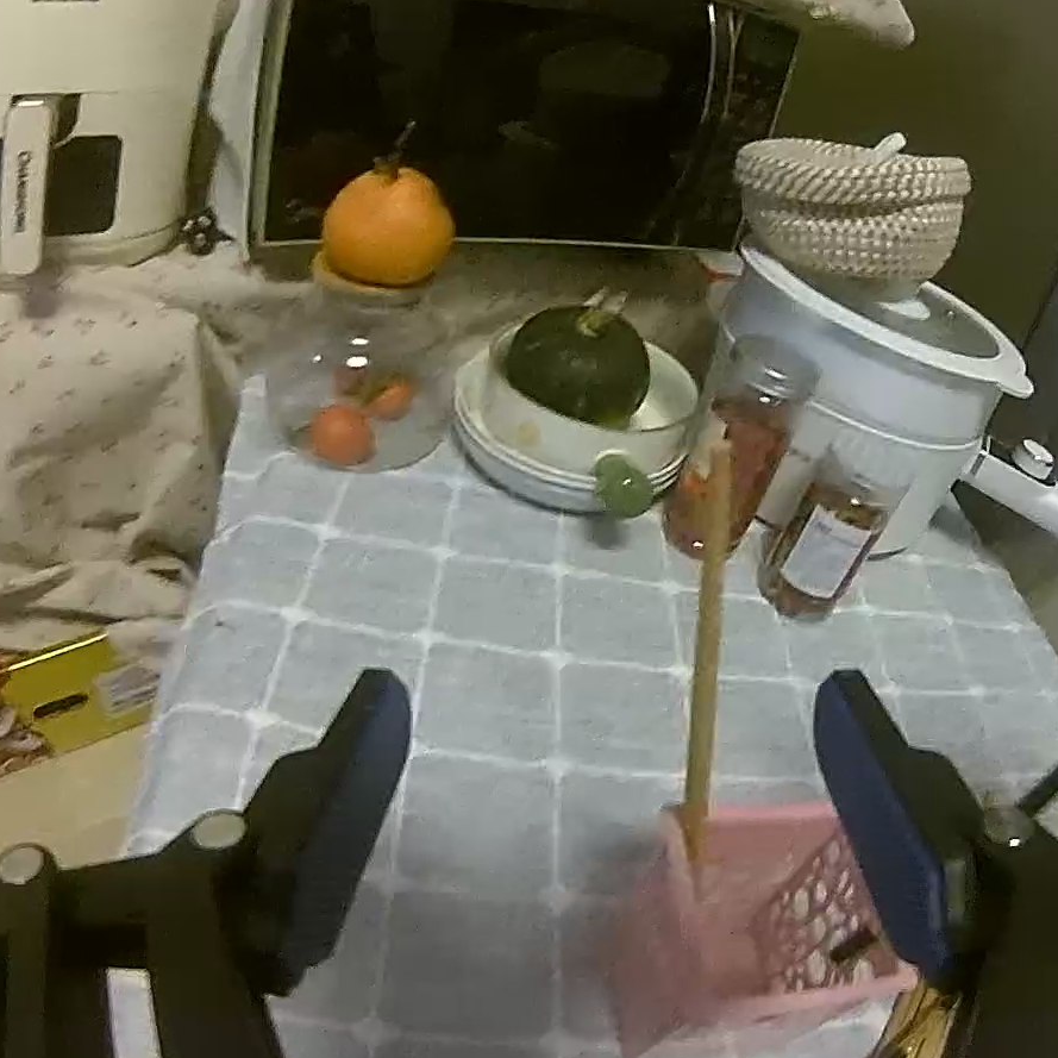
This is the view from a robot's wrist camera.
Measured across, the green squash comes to 4 inches.
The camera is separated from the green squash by 19 inches.
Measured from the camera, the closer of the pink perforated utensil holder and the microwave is the pink perforated utensil holder.
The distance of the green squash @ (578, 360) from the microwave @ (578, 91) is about 9 inches.
